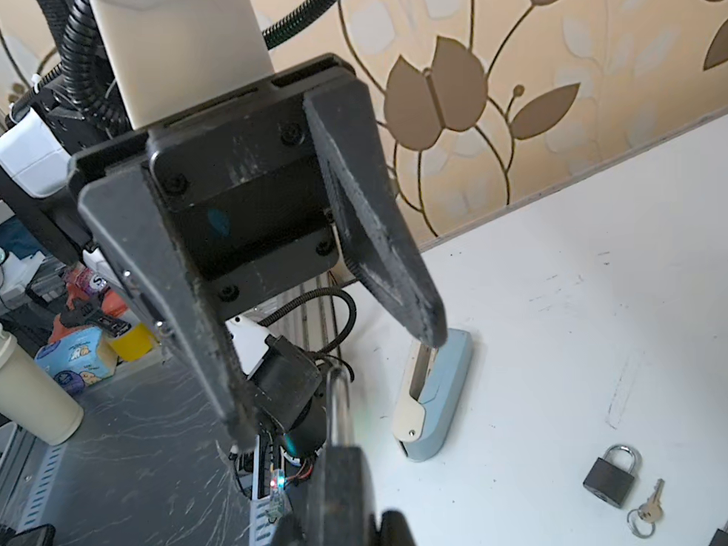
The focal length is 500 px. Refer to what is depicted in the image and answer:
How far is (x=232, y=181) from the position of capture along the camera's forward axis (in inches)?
6.33

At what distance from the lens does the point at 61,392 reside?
77.9cm

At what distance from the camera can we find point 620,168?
0.737 meters

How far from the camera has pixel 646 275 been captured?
593 mm

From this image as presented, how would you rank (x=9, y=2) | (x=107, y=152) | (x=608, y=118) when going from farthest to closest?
1. (x=608, y=118)
2. (x=9, y=2)
3. (x=107, y=152)

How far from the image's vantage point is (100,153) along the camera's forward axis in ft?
0.507

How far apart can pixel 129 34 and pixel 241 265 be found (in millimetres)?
78

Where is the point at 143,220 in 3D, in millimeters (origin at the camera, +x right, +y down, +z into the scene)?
(-60, -14, 133)

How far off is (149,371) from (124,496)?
0.693 feet

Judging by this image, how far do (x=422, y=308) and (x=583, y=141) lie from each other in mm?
771

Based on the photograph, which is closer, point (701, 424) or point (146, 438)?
point (701, 424)

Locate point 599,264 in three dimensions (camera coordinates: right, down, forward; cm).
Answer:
(29.0, -1.2, 63.2)

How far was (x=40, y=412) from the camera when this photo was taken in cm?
74.7

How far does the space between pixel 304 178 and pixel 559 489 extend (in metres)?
0.413

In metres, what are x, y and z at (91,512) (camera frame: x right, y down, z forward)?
(-0.365, 0.298, 0.660)

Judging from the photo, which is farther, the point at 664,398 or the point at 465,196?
the point at 465,196

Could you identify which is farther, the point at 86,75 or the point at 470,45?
the point at 470,45

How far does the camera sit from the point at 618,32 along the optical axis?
27.87 inches

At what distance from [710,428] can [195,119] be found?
50.0 centimetres

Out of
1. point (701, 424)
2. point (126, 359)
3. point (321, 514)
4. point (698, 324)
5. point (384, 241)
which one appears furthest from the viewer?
point (126, 359)

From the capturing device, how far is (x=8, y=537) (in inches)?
26.44

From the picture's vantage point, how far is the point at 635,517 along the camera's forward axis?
0.433 meters

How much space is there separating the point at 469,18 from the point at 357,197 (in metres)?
0.621
